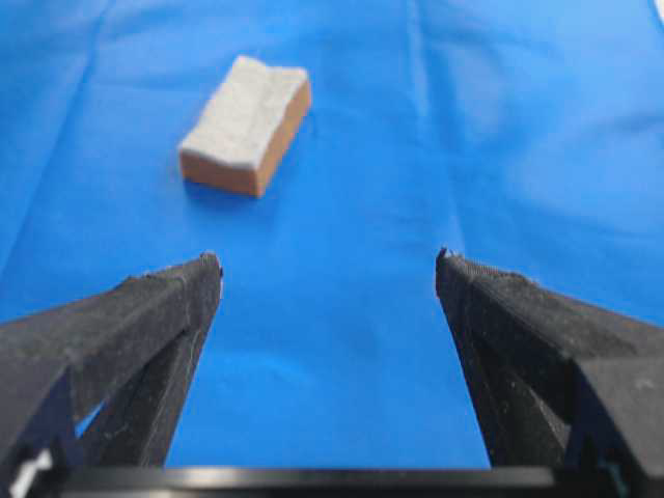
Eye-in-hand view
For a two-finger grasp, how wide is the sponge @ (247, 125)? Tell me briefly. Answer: To fit around the sponge @ (247, 125), the fingers should spread 6.4 centimetres.
